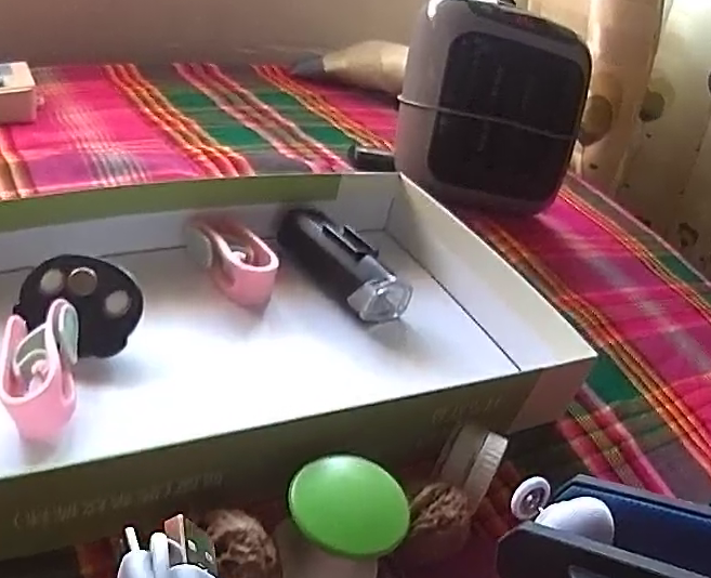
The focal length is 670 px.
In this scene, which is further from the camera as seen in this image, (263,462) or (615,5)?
(615,5)

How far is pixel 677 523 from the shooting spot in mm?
146

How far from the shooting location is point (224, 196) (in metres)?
0.298

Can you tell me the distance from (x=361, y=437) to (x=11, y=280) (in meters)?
0.161

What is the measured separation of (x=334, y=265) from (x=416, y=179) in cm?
14.3

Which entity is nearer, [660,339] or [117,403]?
[117,403]

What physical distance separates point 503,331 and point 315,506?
16.0 cm

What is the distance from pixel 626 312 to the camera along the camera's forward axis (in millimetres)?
381

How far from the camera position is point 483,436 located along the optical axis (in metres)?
0.209

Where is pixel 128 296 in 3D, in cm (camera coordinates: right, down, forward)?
(-8.2, 0.1, 23.2)

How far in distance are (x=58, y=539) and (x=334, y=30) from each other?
0.627 m

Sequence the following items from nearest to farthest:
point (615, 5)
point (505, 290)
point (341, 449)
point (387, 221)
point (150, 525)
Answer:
1. point (150, 525)
2. point (341, 449)
3. point (505, 290)
4. point (387, 221)
5. point (615, 5)

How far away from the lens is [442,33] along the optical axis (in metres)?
0.370

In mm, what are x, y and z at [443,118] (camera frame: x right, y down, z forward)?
(55, -102, 389)

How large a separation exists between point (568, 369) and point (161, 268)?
6.82 inches

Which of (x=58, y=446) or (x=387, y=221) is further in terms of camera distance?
(x=387, y=221)

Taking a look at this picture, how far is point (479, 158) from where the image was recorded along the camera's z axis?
1.327 ft

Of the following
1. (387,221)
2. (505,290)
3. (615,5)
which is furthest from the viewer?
(615,5)

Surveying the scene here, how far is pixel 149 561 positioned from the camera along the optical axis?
4.31 inches

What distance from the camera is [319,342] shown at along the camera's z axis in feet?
0.881

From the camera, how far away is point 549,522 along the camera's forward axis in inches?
5.81

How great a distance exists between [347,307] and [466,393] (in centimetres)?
9.2

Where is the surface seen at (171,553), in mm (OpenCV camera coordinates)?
(-33, 48, 112)
